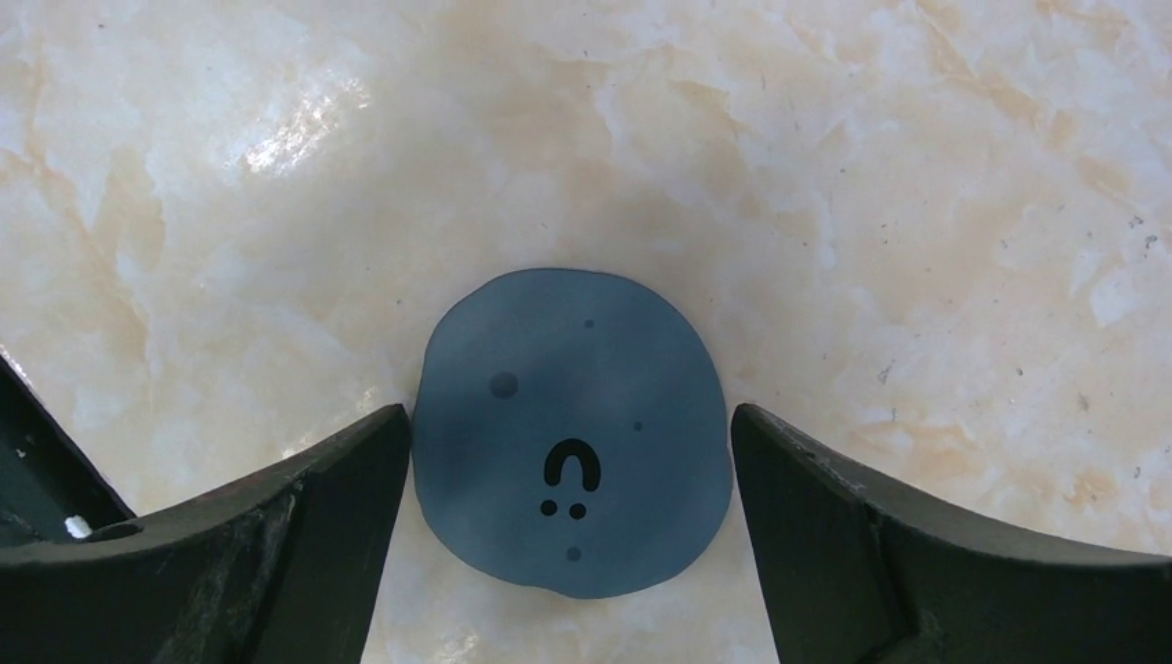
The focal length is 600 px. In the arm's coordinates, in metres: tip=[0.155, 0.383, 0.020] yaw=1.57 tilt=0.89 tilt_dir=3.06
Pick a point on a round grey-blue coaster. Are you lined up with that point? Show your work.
Round grey-blue coaster: pixel (581, 347)
Where the gripper would land if it went straight down: (570, 418)
Gap right in the image ≈ 0.002 m
Gap up in the image ≈ 0.018 m
Image right, in the arm's axes = (cos(yaw), sin(yaw)) = (cos(1.57), sin(1.57)) = (0.001, 1.000)
Image up, in the arm's axes = (-sin(yaw), cos(yaw)) = (-1.000, 0.001)
Move = gap right × image right + gap up × image up = 0.002 × (0.001, 1.000) + 0.018 × (-1.000, 0.001) = (-0.018, 0.002) m
Target = tip + move = (0.155, 0.383) + (-0.018, 0.002) = (0.137, 0.385) m
Distance to move = √((-0.018)² + 0.002²) = 0.018 m
Lined up (within 0.02 m)? 0.018 < 0.02, so yes
